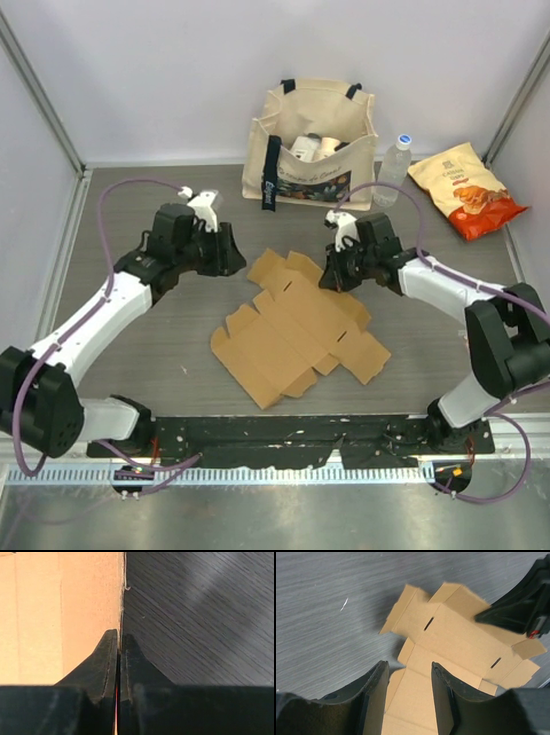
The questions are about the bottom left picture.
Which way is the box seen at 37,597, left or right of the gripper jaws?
left
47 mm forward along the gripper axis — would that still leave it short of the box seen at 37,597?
yep
